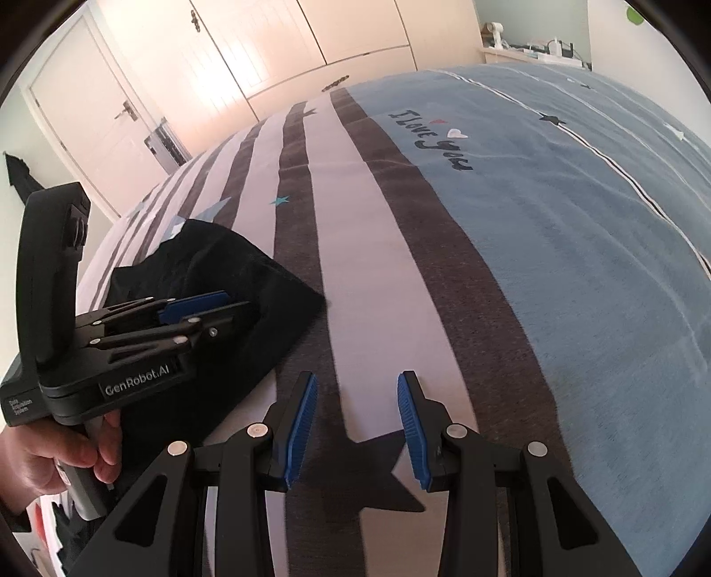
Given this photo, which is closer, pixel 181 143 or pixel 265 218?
pixel 265 218

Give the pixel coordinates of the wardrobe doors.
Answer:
(276, 49)

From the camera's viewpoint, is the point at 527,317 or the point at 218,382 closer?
the point at 527,317

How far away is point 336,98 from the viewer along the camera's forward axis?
0.449 m

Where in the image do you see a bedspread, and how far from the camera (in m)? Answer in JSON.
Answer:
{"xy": [511, 266], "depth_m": 0.143}

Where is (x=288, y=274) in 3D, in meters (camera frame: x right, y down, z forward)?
(-0.047, -0.020, 0.184)

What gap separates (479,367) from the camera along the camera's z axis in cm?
11.9

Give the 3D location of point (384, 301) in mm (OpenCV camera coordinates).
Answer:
(15, -2, 156)

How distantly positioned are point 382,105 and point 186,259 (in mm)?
357

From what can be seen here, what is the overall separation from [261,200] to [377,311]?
19.9 cm

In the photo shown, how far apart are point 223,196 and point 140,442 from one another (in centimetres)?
30.5

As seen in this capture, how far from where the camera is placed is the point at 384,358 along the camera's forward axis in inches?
5.39

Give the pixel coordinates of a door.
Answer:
(102, 111)

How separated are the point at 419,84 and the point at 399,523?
1.956ft

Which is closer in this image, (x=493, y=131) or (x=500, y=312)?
(x=500, y=312)

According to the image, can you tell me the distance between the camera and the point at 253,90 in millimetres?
849

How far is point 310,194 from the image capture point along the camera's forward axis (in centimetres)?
24.4

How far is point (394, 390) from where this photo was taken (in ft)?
0.414

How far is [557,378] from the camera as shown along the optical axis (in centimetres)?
10.3

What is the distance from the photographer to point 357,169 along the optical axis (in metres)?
0.246
